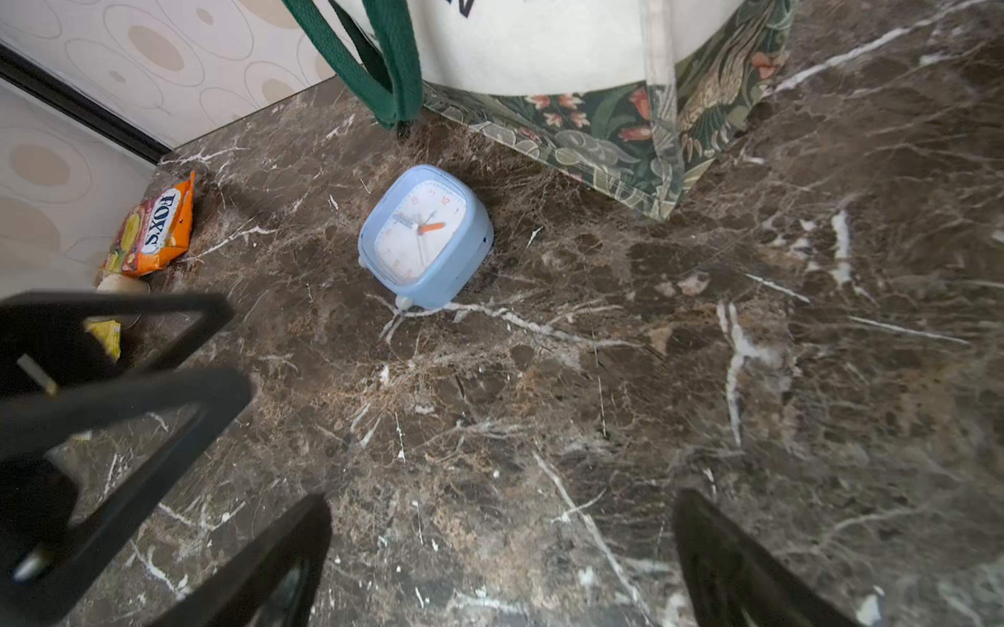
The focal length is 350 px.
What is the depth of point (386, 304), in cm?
29.9
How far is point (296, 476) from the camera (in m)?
0.279
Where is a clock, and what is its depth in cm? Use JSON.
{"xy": [426, 239], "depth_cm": 26.0}
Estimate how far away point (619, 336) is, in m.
0.213
